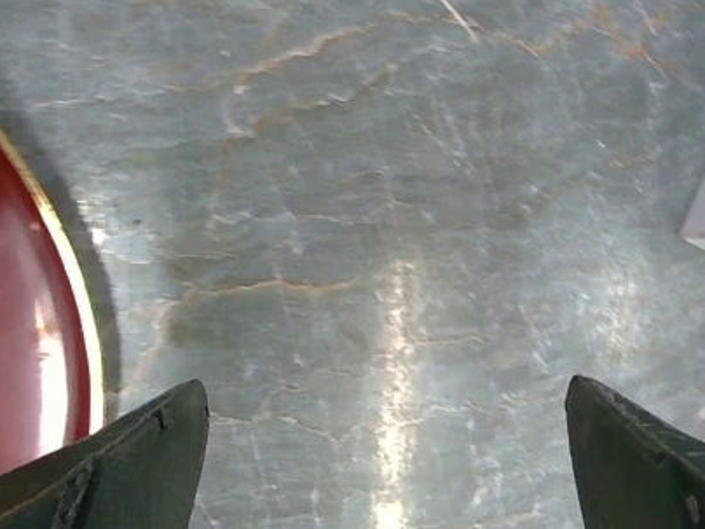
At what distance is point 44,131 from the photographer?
0.262 meters

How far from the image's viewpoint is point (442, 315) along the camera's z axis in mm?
301

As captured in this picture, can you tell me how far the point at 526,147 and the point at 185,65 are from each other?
0.481 feet

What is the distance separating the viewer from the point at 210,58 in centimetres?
27.3

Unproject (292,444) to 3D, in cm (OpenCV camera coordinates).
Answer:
(-2.6, 7.7, 29.1)

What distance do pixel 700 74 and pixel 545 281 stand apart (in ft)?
0.412

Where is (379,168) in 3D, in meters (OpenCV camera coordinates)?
(0.012, -0.040, 0.291)

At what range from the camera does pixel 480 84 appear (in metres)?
0.297

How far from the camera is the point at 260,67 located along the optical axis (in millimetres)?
277

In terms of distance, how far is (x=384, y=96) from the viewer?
0.289m

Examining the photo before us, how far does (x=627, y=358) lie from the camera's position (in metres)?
0.324

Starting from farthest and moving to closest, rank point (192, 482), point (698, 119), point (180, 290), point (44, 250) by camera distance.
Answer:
1. point (698, 119)
2. point (180, 290)
3. point (44, 250)
4. point (192, 482)

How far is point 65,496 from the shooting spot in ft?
0.282

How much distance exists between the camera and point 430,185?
0.970ft

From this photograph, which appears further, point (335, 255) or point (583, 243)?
point (583, 243)

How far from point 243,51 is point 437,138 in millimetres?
86

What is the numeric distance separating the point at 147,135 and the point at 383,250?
0.104 m

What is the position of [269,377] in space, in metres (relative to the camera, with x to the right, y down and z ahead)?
(-0.034, 0.048, 0.287)

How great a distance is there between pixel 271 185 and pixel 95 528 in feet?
0.658

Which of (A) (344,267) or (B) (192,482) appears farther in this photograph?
(A) (344,267)

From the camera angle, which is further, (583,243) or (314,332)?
(583,243)

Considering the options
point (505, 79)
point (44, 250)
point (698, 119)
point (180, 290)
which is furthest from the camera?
point (698, 119)

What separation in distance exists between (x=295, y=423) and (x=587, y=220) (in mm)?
161
